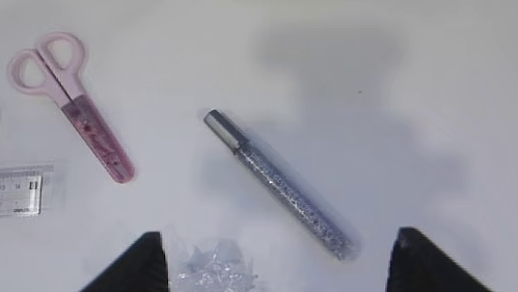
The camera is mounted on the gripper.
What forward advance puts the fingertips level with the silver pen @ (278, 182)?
It's 183 mm.
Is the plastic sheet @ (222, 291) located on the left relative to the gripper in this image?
yes
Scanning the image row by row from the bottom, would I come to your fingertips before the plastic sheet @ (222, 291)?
No.
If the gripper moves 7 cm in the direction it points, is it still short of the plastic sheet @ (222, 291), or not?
yes
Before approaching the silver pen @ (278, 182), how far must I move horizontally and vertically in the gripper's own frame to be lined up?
Move the gripper 5 mm to the right and 86 mm down.
